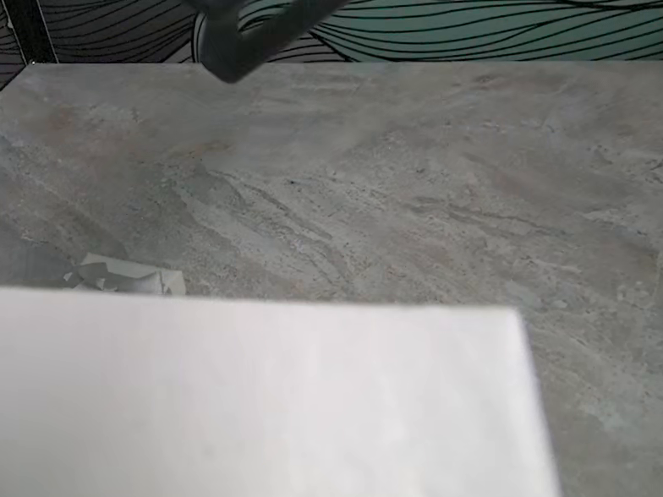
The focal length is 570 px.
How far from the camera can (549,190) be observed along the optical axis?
1.494ft

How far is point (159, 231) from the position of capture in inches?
17.19

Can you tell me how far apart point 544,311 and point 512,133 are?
17.3cm

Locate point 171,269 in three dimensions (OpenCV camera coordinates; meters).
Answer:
(-0.119, 0.014, 0.408)

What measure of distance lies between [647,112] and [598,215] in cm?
12.1

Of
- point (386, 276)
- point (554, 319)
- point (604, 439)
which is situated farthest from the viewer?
point (386, 276)

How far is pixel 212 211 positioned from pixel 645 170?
30.0 cm

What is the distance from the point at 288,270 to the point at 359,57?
348 millimetres

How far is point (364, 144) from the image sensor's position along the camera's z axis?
0.51 metres

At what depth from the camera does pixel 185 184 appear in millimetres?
477

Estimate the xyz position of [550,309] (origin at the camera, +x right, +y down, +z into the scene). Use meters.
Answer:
(0.120, 0.035, 0.380)

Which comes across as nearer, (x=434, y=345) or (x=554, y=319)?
(x=434, y=345)

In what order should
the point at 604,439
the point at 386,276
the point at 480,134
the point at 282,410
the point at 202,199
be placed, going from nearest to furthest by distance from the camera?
1. the point at 282,410
2. the point at 604,439
3. the point at 386,276
4. the point at 202,199
5. the point at 480,134

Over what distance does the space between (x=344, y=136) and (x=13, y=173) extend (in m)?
0.32

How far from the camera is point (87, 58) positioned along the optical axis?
729mm

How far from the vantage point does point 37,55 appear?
0.72 meters

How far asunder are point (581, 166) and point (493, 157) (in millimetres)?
56

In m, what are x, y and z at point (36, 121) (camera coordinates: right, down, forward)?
(-0.322, -0.133, 0.572)

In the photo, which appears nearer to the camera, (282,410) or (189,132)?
(282,410)

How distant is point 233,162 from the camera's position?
49.7 cm

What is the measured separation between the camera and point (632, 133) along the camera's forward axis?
1.629 ft

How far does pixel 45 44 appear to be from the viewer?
71.6cm

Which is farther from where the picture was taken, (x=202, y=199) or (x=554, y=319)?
(x=202, y=199)
